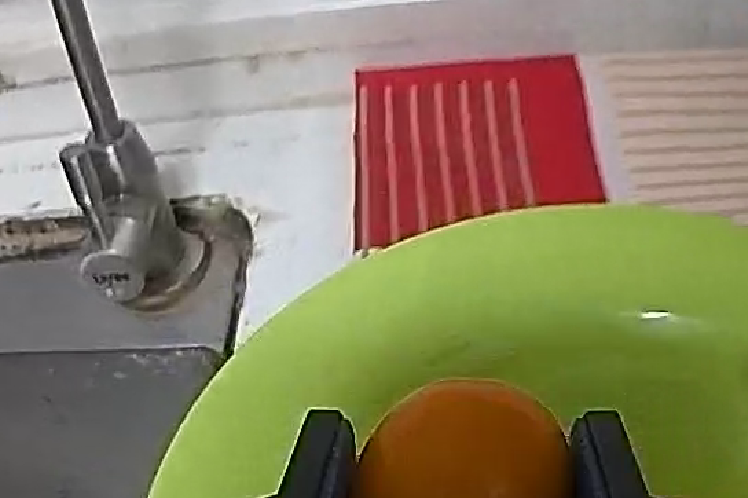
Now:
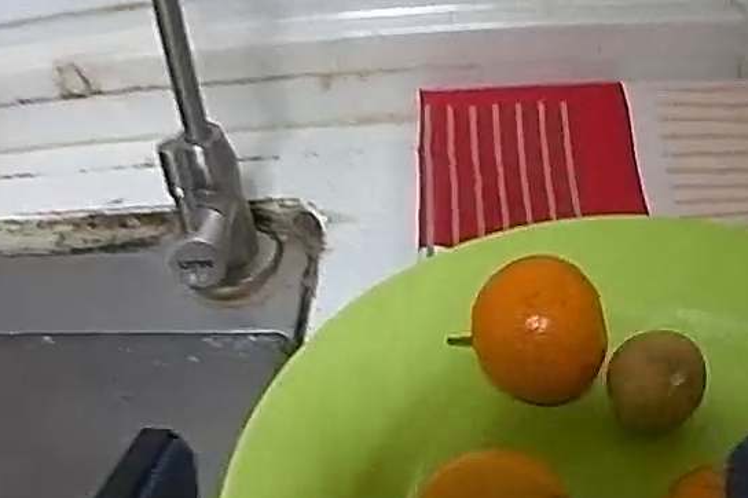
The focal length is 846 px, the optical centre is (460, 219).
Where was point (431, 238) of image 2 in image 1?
[366, 236]
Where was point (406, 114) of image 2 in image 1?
[341, 97]
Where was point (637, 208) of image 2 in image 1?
[594, 195]
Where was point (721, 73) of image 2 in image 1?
[683, 42]
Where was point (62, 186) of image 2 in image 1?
out of view
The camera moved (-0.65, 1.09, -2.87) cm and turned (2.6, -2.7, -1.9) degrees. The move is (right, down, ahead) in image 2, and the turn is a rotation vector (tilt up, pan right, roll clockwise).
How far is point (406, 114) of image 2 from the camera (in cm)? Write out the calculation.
Same point in image 1: (341, 97)
Lens distortion: small
Corrected for the turn = (341, 97) rotated by (-2.6, 2.7, 1.9) degrees = (385, 133)
Parallax in x = 385 − 406 = -21 px
Pixels from centre = 385 − 460 = -75 px
Depth = (focal length × move right − pixels from centre × move ahead) / parallax = (846 × (-0.65) − (-75) × (-2.87)) / (-21) = (-549.9 − 215.25) / (-21) = -765.15 / (-21) = 36.4 cm
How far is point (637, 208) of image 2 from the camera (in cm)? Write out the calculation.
Same point in image 1: (594, 195)
Lens distortion: small
Corrected for the turn = (594, 195) rotated by (-2.6, 2.7, 1.9) degrees = (635, 239)
Parallax in y = 239 − 208 = 31 px
Pixels from centre = 239 − 219 = 20 px
Depth = (focal length × move down − pixels from centre × move ahead) / parallax = (846 × 1.09 − 20 × (-2.87)) / 31 = (922.14 − (-57.4)) / 31 = 979.54 / 31 = 31.6 cm
